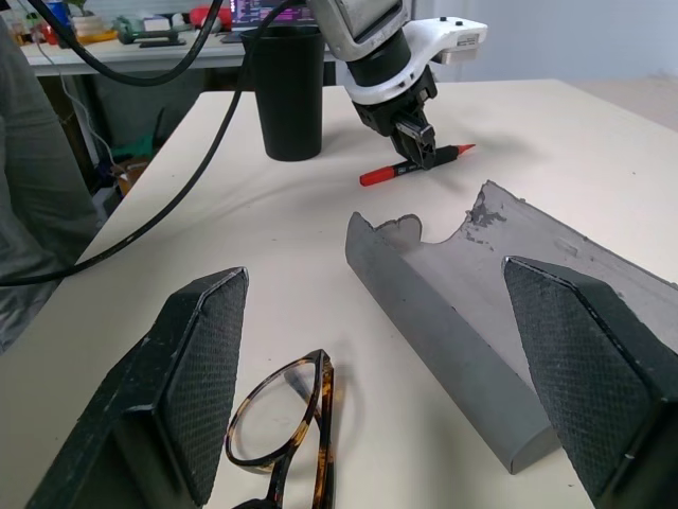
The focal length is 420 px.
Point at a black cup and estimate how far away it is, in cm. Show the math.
Location: (283, 89)
Edges: (254, 92), (321, 92)
Apparent span = 321 − 254 = 67 px
Physical span ≈ 6.3 cm
Distance = focal length × physical span / apparent span = 420 × 6.3 / 67 = 39.5 cm
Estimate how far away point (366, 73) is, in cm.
30.8
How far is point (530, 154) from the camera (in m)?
0.414
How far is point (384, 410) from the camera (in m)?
0.184
